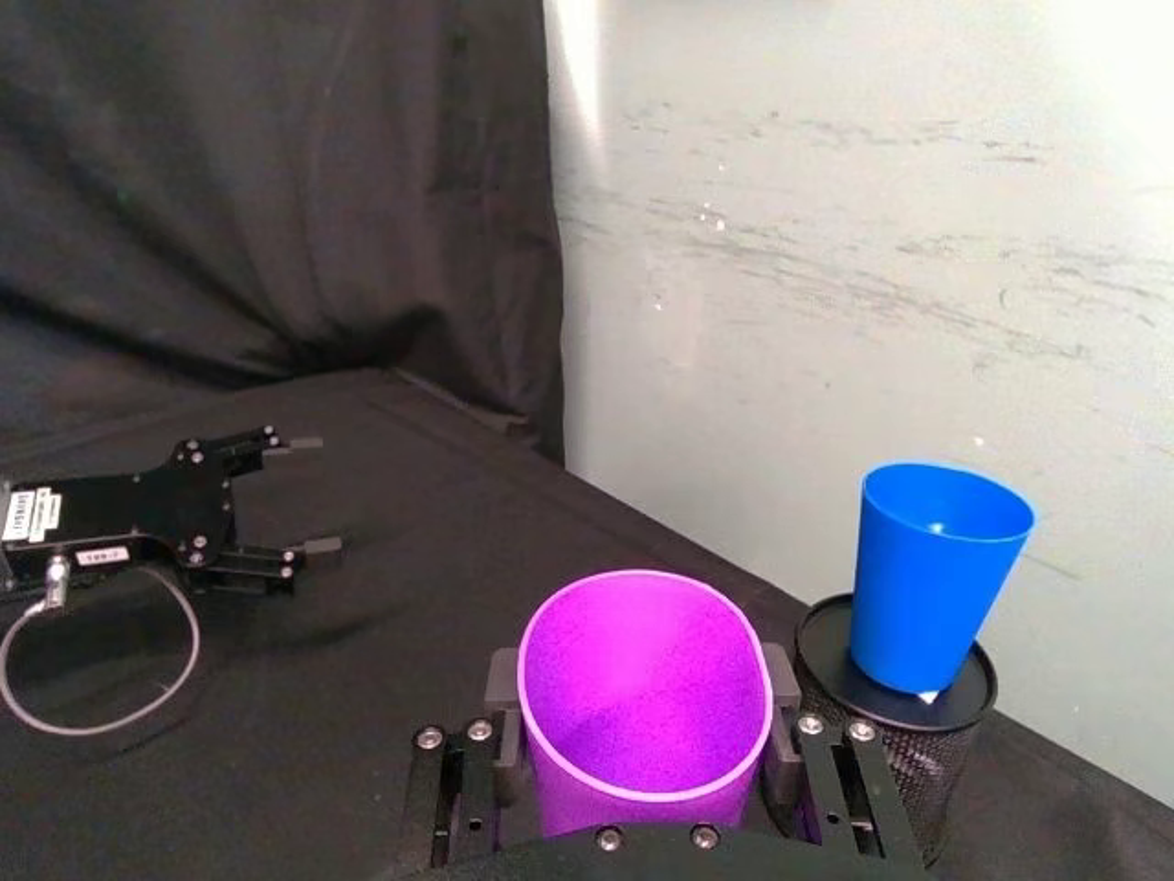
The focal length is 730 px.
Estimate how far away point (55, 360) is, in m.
0.672
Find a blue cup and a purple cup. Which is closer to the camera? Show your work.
Blue cup: at (910, 568), depth ~ 27.1 cm
Purple cup: at (642, 665), depth ~ 17.0 cm
Compare the depths: 17.0 < 27.1
Closer to the camera: purple cup
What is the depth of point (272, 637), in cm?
45.3
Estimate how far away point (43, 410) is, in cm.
68.1
